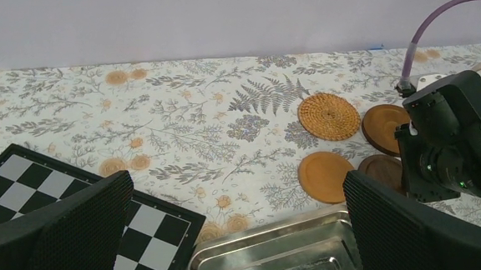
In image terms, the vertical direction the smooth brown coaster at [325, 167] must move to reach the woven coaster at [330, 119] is up.
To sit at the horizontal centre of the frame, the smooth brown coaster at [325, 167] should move left.
